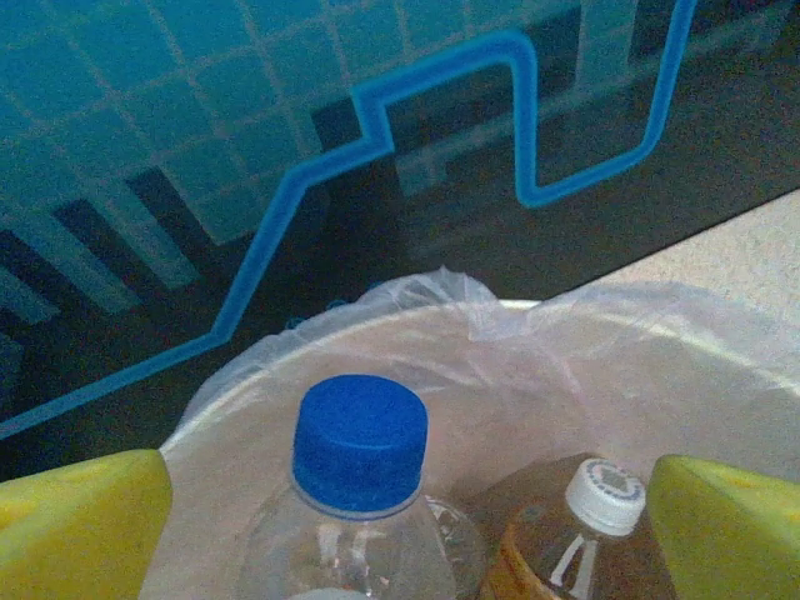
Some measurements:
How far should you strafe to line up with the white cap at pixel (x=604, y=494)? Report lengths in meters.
0.087m to the right to line up with the white cap at pixel (x=604, y=494).
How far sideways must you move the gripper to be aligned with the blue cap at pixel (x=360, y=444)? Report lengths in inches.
It comes to 0.4in to the left.
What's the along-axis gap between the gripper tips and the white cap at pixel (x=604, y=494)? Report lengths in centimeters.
Around 8.4cm forward.
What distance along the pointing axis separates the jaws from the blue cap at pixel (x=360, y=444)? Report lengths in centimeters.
1.2cm ahead.
